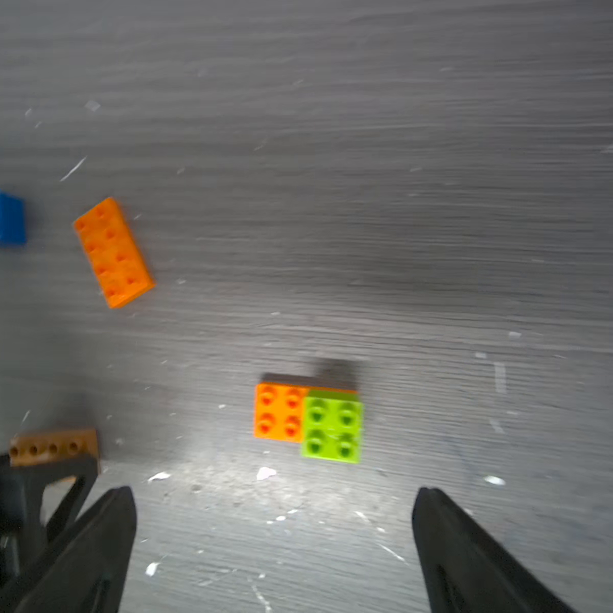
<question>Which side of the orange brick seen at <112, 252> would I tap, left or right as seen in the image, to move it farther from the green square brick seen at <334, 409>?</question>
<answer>Right.</answer>
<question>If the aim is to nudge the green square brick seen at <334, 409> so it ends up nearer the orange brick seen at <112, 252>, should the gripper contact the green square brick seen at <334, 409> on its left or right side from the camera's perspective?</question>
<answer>Right.</answer>
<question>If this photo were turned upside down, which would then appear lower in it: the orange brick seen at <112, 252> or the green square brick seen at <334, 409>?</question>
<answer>The orange brick.</answer>
